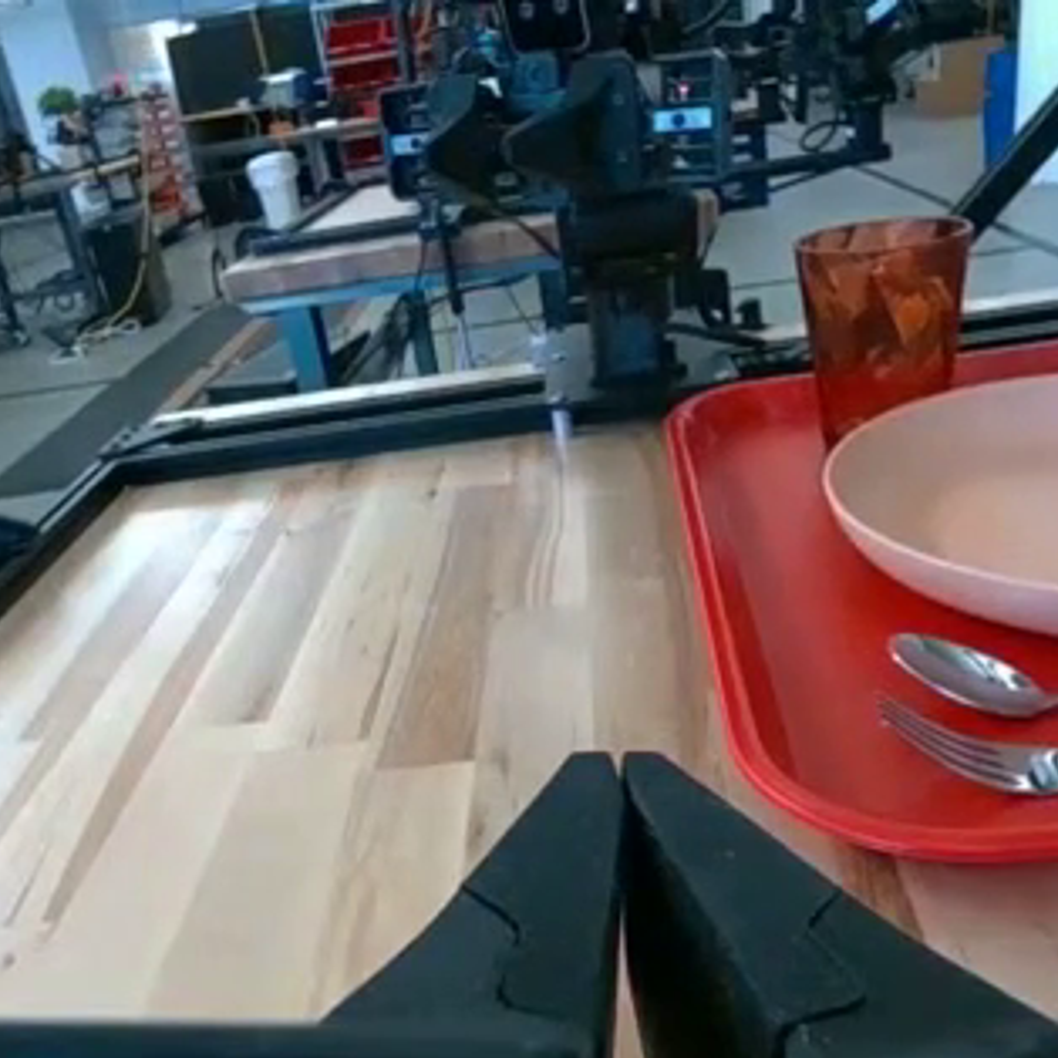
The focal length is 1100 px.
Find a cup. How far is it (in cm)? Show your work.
Position in the image: (881, 267)
Edge pixels: (808, 340), (958, 317)
Span in pixels = √((958 − 808)² + (340 − 317)²) = 152 px
Physical span ≈ 7.9 cm
Distance from the camera = focal length × physical span / span in pixels = 1100 × 7.9 / 152 = 57.2 cm
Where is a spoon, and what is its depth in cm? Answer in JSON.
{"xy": [948, 668], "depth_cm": 39.1}
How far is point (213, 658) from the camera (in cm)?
52.3
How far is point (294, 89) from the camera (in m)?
4.53
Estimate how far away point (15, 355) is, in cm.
519.0
